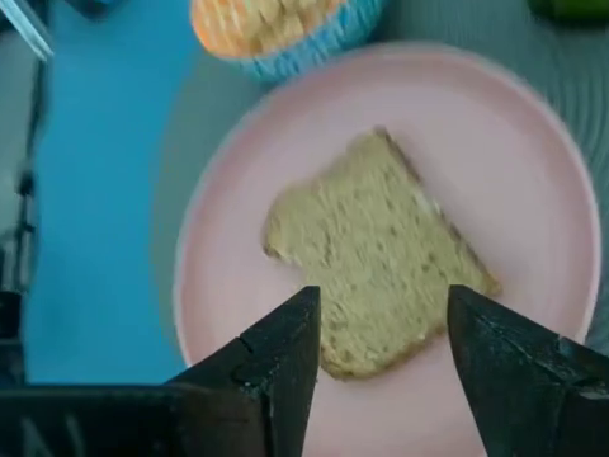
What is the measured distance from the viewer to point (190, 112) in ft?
1.03

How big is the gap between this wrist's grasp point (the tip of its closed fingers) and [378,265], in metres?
0.08

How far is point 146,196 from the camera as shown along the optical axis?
31.1cm

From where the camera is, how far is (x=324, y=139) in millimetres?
226

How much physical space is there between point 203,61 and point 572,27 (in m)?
0.25

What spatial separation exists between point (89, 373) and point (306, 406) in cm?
25.6

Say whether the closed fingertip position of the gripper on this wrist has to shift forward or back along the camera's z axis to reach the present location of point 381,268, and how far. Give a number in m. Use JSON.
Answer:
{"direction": "forward", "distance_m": 0.075}

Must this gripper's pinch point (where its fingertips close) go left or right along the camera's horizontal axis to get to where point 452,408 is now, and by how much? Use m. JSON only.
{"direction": "right", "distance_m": 0.036}

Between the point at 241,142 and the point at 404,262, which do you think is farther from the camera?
the point at 241,142

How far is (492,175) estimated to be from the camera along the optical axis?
0.570 feet

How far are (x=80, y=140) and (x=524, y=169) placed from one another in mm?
373

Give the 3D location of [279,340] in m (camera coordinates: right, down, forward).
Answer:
(-0.004, 0.020, 0.073)

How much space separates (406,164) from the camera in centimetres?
19.4

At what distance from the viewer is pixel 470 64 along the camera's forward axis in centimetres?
17.1

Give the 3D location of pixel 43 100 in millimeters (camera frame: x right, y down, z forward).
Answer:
(-271, -133, 454)

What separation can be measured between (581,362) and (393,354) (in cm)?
11.2

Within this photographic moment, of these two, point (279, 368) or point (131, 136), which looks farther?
point (131, 136)

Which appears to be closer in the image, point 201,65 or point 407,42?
point 407,42

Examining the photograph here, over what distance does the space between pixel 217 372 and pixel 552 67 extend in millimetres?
201

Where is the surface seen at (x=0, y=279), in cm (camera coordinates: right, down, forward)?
(-24.1, 4.1, 34.7)

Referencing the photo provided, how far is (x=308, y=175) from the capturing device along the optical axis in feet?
0.74

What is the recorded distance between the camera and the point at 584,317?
0.405 ft

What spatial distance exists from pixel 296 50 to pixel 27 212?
1.068 feet

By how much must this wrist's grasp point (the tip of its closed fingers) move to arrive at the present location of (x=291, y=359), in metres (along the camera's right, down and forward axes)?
(-0.023, 0.003, -0.037)

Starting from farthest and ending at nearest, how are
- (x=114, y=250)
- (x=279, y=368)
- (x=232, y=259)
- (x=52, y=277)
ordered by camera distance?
(x=52, y=277), (x=114, y=250), (x=232, y=259), (x=279, y=368)

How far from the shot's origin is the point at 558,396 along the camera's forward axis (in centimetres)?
5.6

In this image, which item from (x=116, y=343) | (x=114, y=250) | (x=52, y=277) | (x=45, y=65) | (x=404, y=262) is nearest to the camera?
(x=404, y=262)
